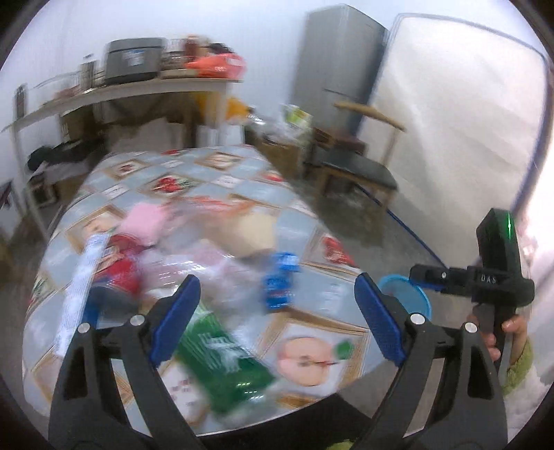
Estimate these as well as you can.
What width must the gripper clear to close on the blue wrapper at pixel column 280, row 280? Give it in mm.
~37 mm
Work out whether the green packet at pixel column 222, row 360 or the blue wrapper at pixel column 280, row 280 is the more distant one.
The blue wrapper
